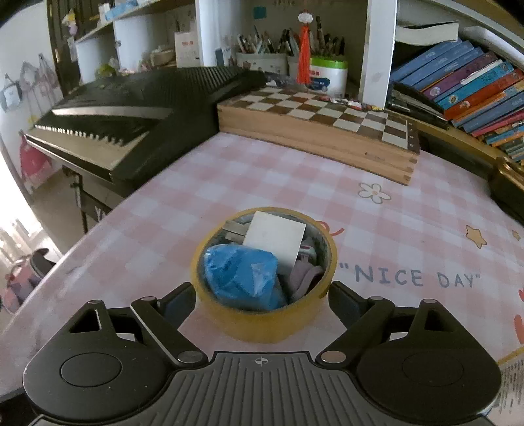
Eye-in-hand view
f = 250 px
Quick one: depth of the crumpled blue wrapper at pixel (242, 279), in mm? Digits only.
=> 107
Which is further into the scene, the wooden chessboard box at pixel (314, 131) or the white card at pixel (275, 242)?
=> wooden chessboard box
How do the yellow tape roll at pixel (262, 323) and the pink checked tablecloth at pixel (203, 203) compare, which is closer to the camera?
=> yellow tape roll
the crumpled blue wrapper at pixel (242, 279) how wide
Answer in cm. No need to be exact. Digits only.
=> 3
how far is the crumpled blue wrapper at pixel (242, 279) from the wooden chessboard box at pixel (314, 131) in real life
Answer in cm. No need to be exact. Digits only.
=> 23
